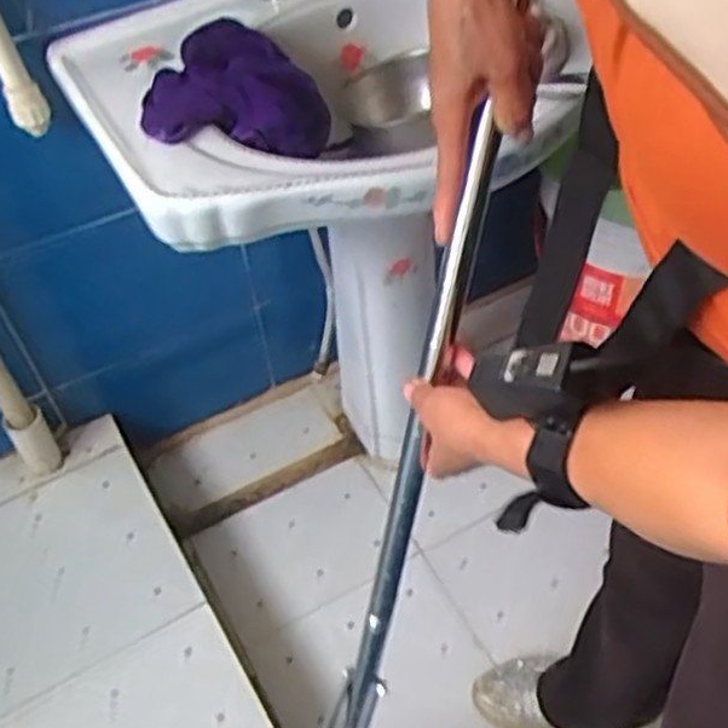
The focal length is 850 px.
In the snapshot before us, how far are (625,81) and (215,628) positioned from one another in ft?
3.291

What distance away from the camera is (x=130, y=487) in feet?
4.300

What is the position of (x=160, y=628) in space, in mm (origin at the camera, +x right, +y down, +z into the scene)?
(-271, 355, 1152)

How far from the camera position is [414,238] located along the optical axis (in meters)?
1.122

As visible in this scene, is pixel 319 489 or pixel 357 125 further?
pixel 319 489

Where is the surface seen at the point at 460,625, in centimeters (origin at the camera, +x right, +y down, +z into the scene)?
(14.5, 39.6, 126.2)

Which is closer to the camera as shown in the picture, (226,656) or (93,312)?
(226,656)

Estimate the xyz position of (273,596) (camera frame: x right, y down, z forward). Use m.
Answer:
(-0.137, 0.358, 1.309)

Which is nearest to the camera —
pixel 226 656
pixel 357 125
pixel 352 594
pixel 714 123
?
pixel 714 123

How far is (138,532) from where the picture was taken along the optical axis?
49.56 inches

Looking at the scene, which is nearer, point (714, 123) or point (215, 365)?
point (714, 123)

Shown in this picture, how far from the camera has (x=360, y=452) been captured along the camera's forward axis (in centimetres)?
148.7

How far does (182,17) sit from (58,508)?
2.334 feet

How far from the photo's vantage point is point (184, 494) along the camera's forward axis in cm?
144.4

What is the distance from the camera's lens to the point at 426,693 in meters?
1.211

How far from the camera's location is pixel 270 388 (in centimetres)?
156.7

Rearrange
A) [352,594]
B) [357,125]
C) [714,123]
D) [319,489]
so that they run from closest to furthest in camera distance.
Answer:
[714,123], [357,125], [352,594], [319,489]

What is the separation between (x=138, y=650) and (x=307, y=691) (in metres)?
0.246

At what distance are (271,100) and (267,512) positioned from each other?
0.756 meters

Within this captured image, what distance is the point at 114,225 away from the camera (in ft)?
3.961

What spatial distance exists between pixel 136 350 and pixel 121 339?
0.107 feet

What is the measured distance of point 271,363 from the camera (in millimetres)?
1567

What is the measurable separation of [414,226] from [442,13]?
60.2 cm
